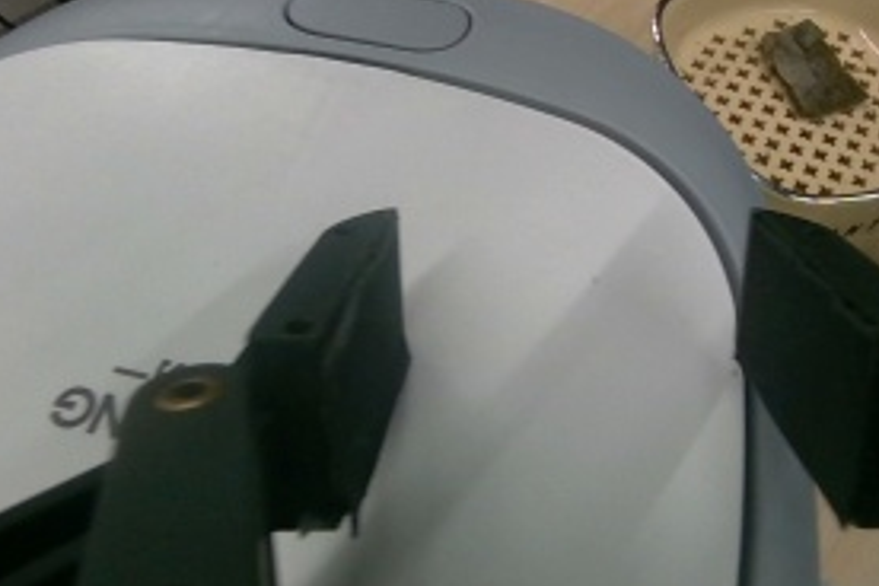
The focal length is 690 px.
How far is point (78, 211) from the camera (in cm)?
10.4
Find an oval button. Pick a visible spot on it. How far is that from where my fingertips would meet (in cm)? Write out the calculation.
Where the fingertips would meet: pixel (569, 259), depth ≈ 11.2 cm
Oval button: pixel (377, 17), depth ≈ 15.4 cm
Forward = object depth − fingertip depth = 15.4 − 11.2 = 4.2 cm
Right of the fingertips ≈ -3.9 cm
Down from the fingertips ≈ -5.2 cm
Distance = √(forward² + right² + down²) = √(4.2² + (-3.9)² + (-5.2)²) = 7.7 cm
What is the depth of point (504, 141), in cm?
13.4
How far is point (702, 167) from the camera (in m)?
0.14
